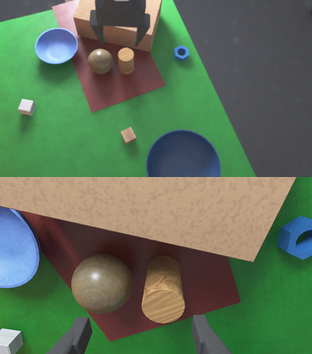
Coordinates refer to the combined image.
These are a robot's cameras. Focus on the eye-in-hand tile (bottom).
Operator: what's the side-to-side gap from the fingers to the cylinder at pixel (163,291)
Use mm.
Robot: 17 millimeters to the right
Operator: Work out how the tool tip must move in its own frame to touch the cube at pixel (10,341). Use mm.
Robot: 209 millimeters to the left / 132 millimeters down / 98 millimeters forward
Operator: Fingertips to the nut at pixel (292,235), what's the distance in mm?
Robot: 180 millimeters
Operator: How far must the arm move sideways so the gripper is aligned with the ball at pixel (101,283) in mm?
Robot: 41 millimeters to the left
Operator: As viewed from the wrist camera, by how much is the cylinder at pixel (163,291) above or below the gripper's line in mm?
Robot: 4 millimeters up
